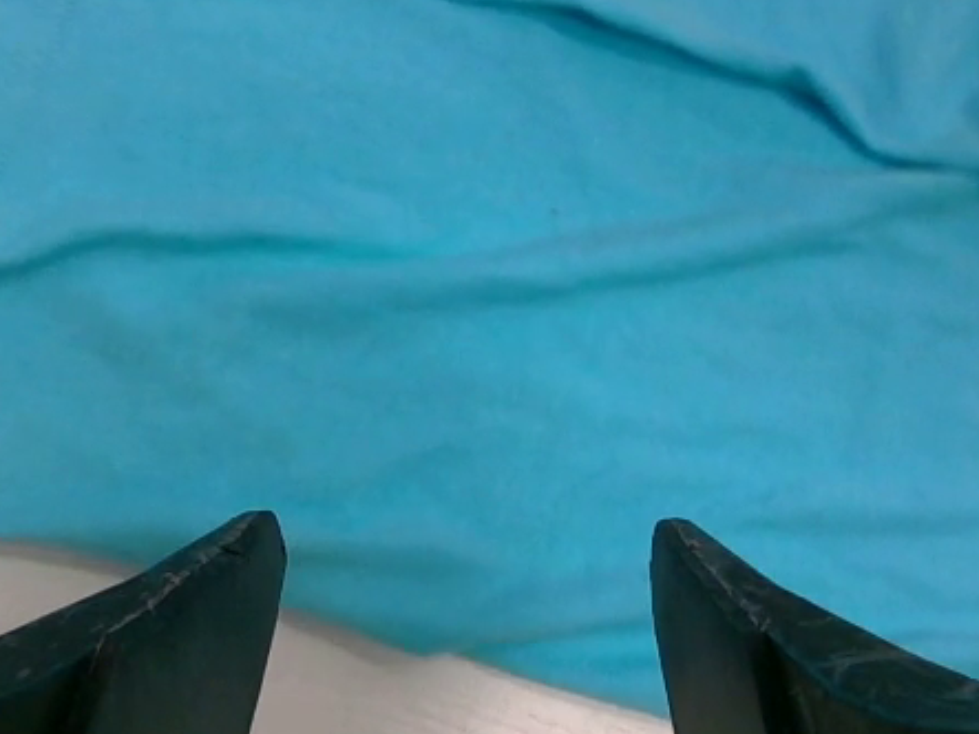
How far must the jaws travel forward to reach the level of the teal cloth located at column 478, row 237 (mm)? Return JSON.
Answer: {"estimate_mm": 100}
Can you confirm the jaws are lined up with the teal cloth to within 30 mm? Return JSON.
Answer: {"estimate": true}
